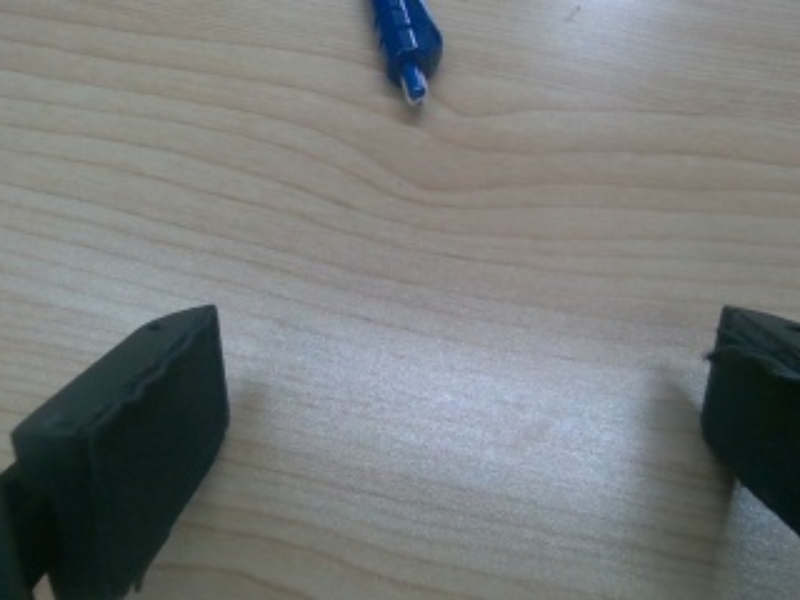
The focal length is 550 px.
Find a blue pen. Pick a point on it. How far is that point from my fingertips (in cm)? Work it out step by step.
Where the fingertips would meet: pixel (459, 331), depth ≈ 11.2 cm
Blue pen: pixel (411, 41), depth ≈ 13.6 cm
Forward = object depth - fingertip depth = 13.6 - 11.2 = 2.4 cm
Right of the fingertips ≈ -1.0 cm
Down from the fingertips ≈ -7.1 cm
Distance = √(forward² + right² + down²) = √(2.4² + (-1.0)² + (-7.1)²) = 7.6 cm
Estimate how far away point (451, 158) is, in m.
0.13
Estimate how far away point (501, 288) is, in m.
0.11
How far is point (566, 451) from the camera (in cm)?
9.8
